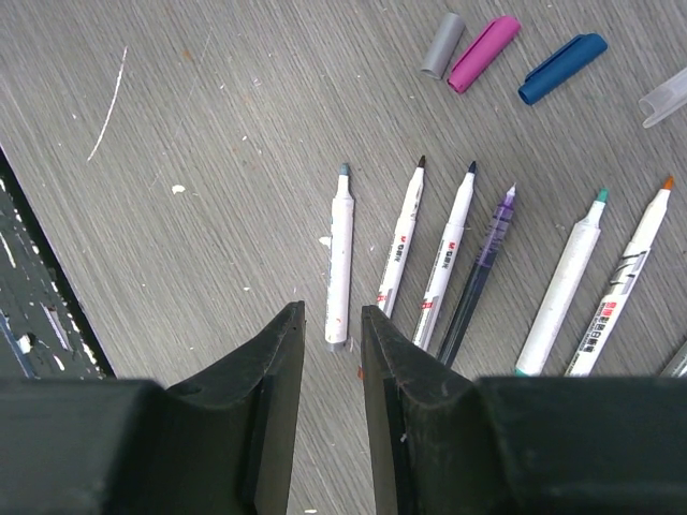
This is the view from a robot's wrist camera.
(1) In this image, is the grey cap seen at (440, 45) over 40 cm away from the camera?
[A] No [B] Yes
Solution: A
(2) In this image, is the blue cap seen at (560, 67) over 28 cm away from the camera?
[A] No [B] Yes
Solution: A
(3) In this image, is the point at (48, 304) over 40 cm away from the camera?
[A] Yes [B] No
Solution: B
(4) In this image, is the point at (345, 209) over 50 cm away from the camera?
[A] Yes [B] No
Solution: B
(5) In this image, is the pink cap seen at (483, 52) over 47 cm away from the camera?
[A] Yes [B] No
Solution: B
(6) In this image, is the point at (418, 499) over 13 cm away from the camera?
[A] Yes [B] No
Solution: B
